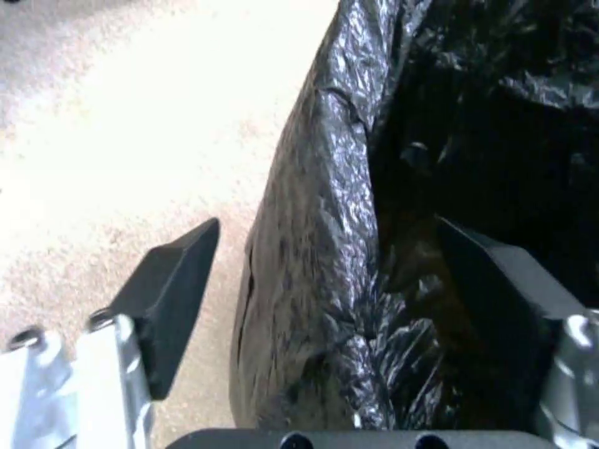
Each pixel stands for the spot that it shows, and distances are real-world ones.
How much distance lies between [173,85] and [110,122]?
0.08m

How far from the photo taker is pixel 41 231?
0.31 m

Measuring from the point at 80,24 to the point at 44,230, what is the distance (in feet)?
0.66

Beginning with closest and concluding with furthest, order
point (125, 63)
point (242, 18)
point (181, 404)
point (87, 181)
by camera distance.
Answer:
1. point (181, 404)
2. point (87, 181)
3. point (125, 63)
4. point (242, 18)

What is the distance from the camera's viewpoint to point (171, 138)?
0.37 meters

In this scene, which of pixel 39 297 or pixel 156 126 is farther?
pixel 156 126

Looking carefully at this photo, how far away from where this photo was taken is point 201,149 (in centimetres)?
37.5

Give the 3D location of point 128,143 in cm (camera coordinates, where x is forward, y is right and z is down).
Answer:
(35.2, -20.0, -7.2)

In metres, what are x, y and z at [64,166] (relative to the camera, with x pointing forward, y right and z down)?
(0.328, -0.257, -0.048)

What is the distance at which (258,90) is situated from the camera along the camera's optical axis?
1.369 feet

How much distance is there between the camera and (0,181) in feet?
1.01

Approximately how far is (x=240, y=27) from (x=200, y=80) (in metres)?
0.09

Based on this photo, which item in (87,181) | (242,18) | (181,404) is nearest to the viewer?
(181,404)

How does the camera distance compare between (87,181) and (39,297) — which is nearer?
(39,297)

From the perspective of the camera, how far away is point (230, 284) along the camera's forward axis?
33.8cm

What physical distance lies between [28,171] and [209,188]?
0.18 metres

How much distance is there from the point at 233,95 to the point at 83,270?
0.23m

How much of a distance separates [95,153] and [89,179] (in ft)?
0.08

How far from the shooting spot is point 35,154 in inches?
12.73

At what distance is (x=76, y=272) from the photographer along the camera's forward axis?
0.31m

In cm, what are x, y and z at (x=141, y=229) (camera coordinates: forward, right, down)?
(33.2, -17.4, 0.3)

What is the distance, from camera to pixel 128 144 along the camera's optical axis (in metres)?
0.35
